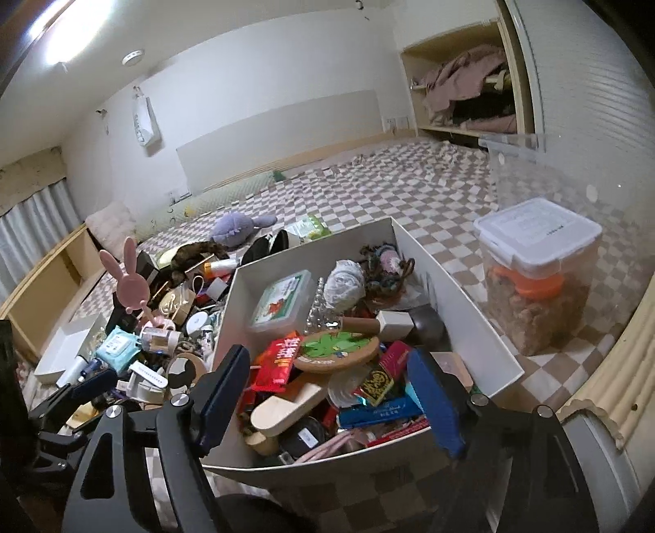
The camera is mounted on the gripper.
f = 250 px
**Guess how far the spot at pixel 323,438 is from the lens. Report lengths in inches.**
Approximately 8 inches.

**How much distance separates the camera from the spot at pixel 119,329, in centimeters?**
Depth: 43 centimeters.

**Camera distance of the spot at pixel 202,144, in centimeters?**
About 110 centimeters.

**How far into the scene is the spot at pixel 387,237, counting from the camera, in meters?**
0.39 meters from the camera.

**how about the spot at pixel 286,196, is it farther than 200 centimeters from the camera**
No

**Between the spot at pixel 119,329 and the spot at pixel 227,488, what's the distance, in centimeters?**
They're about 45 centimeters apart.

